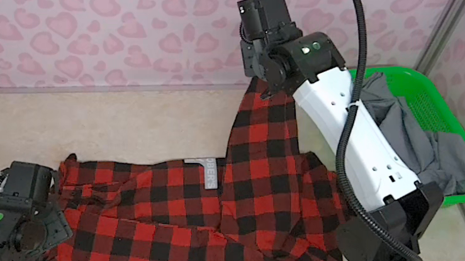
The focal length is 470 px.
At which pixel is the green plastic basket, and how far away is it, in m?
(406, 84), 1.134 m
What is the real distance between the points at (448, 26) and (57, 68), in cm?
94.5
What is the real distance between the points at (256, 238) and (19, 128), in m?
0.63
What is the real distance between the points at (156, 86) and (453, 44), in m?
0.72
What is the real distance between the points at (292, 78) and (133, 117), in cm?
60.7
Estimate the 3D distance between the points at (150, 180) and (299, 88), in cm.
48.4
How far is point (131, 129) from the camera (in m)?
1.16
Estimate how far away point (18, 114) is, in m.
1.18
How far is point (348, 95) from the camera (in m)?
0.59
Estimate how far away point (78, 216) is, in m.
0.95
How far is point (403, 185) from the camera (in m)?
0.56
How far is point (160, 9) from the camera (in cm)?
108.7
